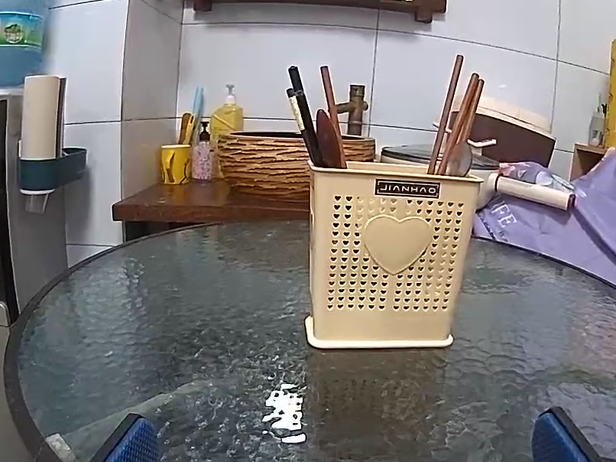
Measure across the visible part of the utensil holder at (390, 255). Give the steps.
Real span: about 13.4 cm
Edges: (310, 254), (466, 259)
Span in pixels = sqrt((466 - 310)^2 + (259 - 254)^2) = 156 px
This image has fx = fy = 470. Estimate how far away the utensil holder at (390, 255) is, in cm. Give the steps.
Depth = focal length * real span / span in pixels = 470 * 13.4 / 156 = 40.4 cm
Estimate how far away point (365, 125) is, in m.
1.363
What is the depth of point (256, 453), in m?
0.274
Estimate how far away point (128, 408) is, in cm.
29.8
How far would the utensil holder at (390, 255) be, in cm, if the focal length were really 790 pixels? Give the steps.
Depth = focal length * real span / span in pixels = 790 * 13.4 / 156 = 67.9 cm
